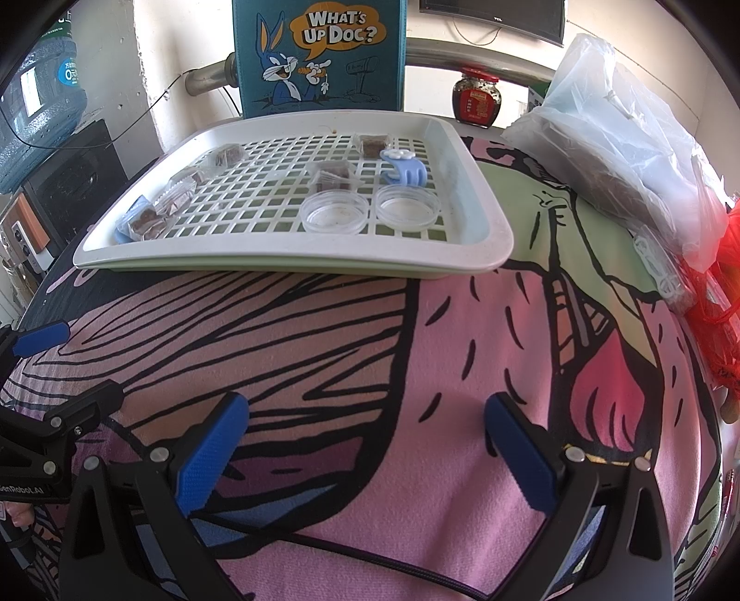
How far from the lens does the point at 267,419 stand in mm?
109

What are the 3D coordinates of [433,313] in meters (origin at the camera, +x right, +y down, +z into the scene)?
(0.034, 0.000, 0.142)

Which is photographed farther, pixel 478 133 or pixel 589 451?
pixel 478 133

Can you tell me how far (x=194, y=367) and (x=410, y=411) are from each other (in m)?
0.106

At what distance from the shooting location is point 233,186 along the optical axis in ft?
0.684

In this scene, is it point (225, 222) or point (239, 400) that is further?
point (225, 222)

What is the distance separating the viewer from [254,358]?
4.99 inches

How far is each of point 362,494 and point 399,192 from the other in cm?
17.3

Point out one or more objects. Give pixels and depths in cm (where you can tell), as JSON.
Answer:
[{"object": "blue cartoon box", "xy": [319, 51]}, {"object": "white slotted tray", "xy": [490, 231], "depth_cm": 12.8}, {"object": "clear plastic bag", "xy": [615, 144]}, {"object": "water bottle", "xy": [37, 107]}, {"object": "red-lidded jar", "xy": [477, 97], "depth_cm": 32.6}]

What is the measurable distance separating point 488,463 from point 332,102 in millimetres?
461

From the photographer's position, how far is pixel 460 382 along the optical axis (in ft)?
0.391

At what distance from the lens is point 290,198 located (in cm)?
18.8

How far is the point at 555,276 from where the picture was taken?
0.157m

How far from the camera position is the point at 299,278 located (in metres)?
0.157

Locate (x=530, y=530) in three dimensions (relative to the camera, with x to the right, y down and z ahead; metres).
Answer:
(0.066, 0.089, 0.075)

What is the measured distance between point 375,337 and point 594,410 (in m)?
0.121

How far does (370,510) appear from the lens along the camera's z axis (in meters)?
0.088
